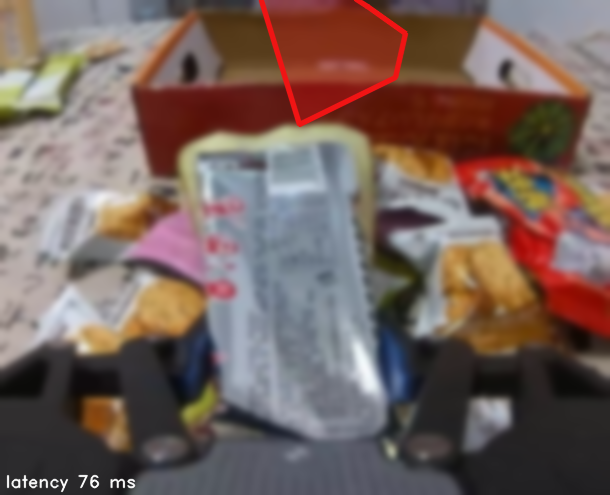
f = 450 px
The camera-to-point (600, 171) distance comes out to 0.329 m.
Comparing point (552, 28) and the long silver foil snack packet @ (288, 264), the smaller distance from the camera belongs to the long silver foil snack packet @ (288, 264).
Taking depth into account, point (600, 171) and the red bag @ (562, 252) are 0.188 m apart.
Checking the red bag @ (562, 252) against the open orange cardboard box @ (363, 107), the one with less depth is the red bag.
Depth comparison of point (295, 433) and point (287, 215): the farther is point (287, 215).
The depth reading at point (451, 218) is 0.224 m.
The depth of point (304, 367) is 0.120 m.
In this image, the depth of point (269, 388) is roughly 0.115 m.
